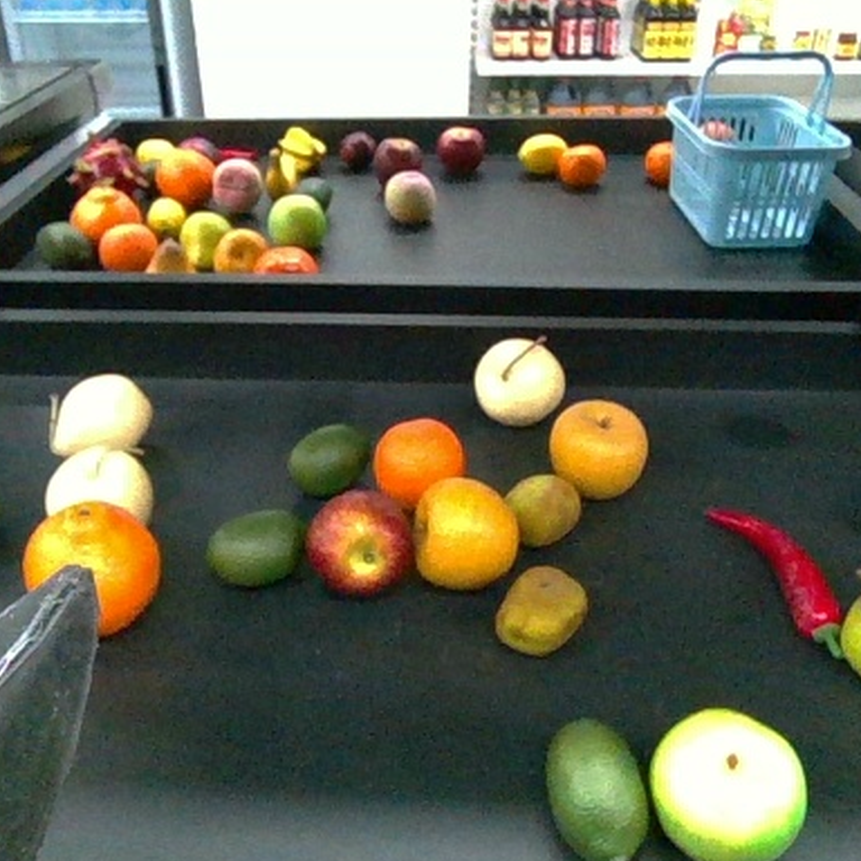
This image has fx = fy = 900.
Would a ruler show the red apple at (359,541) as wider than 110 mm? no
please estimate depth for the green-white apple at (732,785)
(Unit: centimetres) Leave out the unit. 48.9
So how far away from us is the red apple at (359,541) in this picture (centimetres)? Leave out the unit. 66.7
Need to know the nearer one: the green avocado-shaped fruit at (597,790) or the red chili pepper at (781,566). green avocado-shaped fruit
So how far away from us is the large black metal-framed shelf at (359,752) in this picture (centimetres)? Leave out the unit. 57.6
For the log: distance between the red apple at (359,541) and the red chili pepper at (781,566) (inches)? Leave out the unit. 13.2
